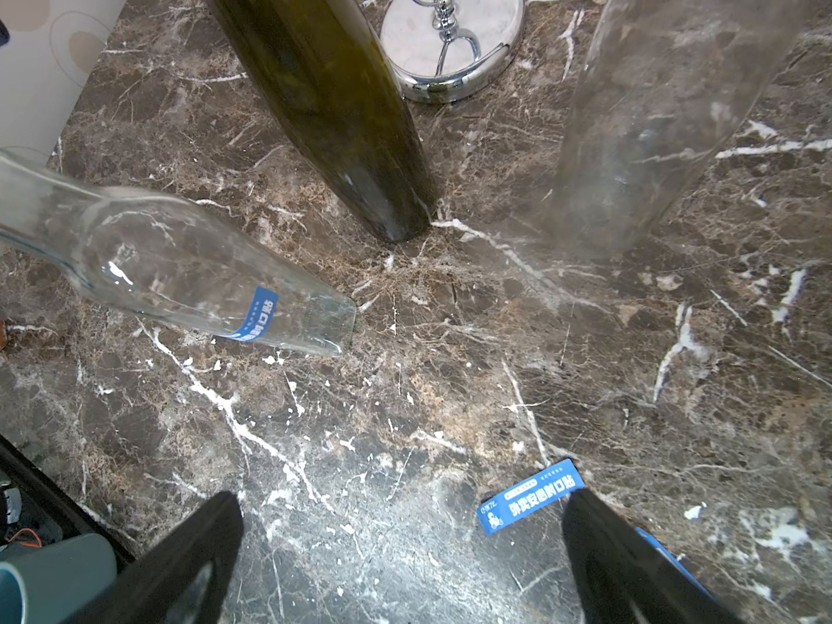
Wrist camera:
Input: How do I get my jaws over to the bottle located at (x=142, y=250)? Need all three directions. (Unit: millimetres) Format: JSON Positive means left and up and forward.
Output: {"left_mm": 117, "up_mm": 41, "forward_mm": 86}
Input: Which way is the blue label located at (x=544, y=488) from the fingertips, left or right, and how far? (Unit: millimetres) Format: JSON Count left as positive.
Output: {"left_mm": -103}
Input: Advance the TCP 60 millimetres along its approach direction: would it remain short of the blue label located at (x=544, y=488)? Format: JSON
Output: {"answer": true}
